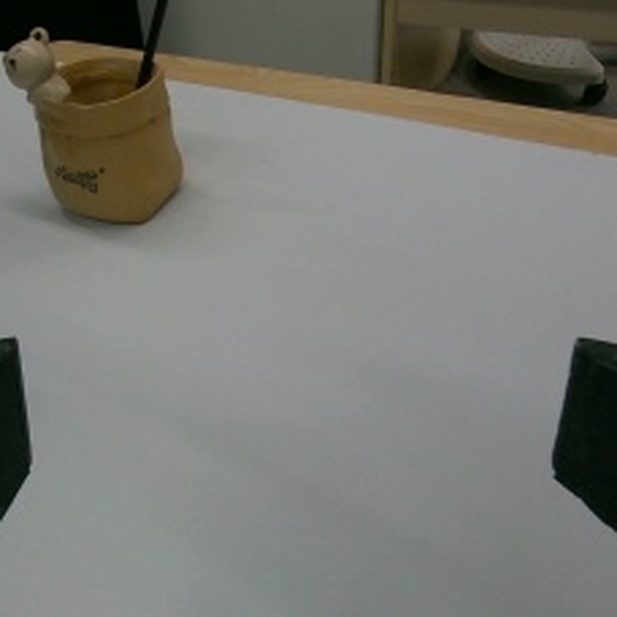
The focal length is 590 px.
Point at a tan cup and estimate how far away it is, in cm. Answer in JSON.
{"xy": [112, 161], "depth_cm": 32.9}
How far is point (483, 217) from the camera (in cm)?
32.7
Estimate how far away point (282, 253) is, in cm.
32.4
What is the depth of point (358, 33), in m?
1.42
